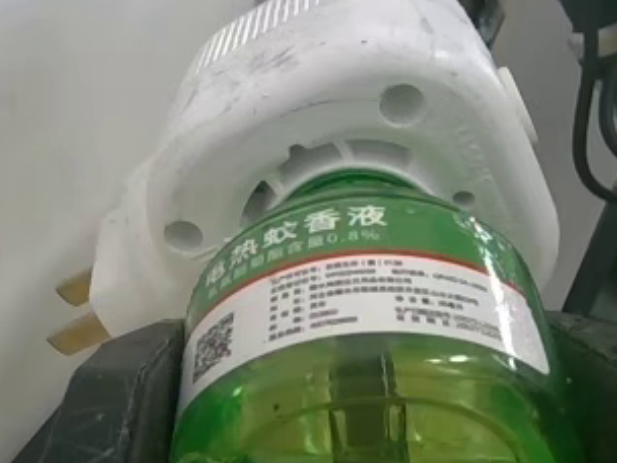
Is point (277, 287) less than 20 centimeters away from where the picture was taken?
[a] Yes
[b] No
a
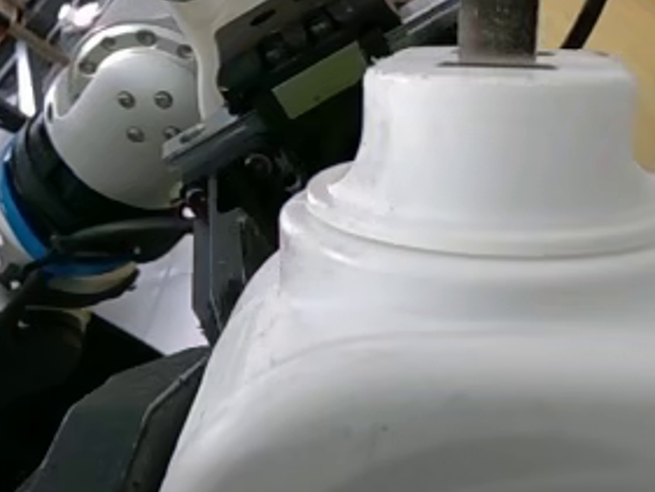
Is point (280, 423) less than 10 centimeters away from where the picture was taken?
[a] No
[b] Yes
b
